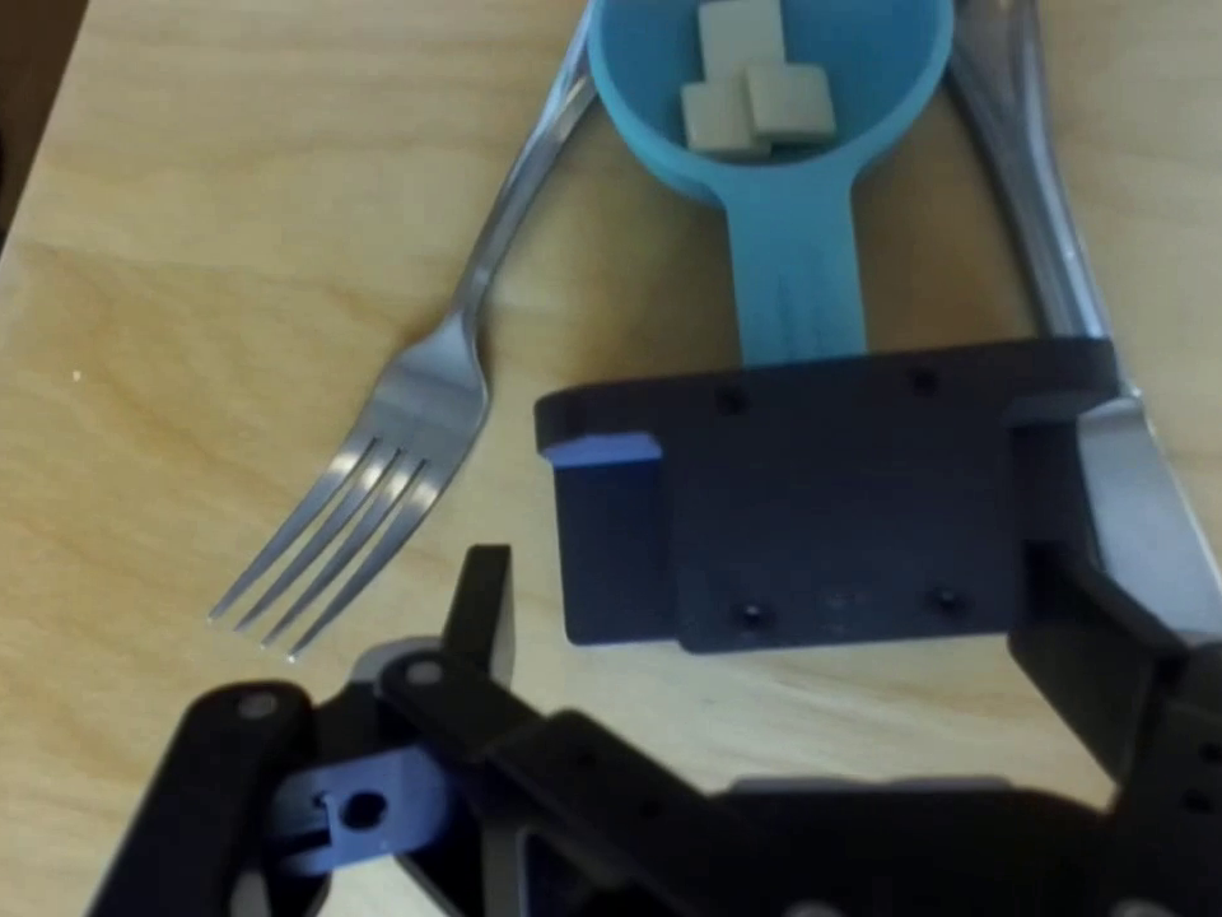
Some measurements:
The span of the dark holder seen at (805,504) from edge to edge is 4.3cm.
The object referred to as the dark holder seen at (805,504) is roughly 9.1cm long.
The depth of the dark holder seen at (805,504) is 14.2cm.
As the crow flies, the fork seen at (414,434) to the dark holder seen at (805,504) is 9.6cm.
